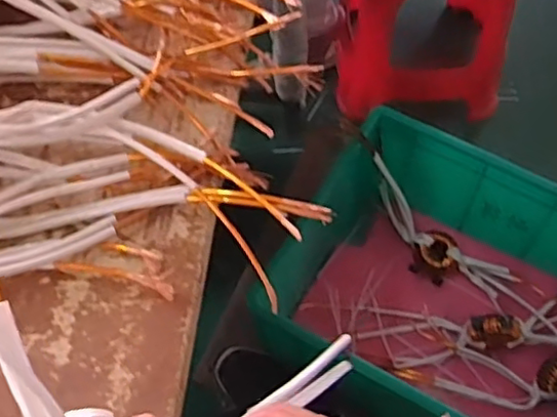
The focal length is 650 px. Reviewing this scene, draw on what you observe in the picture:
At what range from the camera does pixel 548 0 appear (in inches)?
61.36

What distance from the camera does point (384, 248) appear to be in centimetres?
110.9

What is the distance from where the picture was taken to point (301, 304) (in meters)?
1.06

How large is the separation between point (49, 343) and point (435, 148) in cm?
68.9

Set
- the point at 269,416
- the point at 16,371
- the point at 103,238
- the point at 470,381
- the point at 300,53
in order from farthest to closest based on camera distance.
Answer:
1. the point at 300,53
2. the point at 470,381
3. the point at 103,238
4. the point at 269,416
5. the point at 16,371

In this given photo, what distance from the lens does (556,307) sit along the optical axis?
3.321ft

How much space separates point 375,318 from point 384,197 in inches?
8.56

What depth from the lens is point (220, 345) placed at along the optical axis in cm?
108.7

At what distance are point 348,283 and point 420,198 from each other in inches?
7.86

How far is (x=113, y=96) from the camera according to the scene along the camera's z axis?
551mm

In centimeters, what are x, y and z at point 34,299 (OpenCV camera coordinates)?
(-19.1, 7.2, 51.6)

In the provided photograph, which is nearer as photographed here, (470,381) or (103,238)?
(103,238)

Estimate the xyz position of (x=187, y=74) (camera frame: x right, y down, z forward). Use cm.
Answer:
(-8.4, -12.4, 61.6)

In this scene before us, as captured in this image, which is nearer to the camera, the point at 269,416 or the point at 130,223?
the point at 269,416

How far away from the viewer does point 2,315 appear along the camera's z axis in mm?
328

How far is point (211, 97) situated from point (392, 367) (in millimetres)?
596

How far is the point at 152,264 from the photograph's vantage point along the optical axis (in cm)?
52.1

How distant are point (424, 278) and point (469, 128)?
49.9 centimetres

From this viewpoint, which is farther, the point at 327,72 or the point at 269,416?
the point at 327,72

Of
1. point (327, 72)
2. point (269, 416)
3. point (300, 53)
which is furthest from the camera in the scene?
point (327, 72)

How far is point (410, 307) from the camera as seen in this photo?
1051 mm

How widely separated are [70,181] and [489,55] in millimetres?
1071

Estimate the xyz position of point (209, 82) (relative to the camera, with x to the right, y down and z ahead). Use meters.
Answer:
(-0.064, -0.118, 0.619)
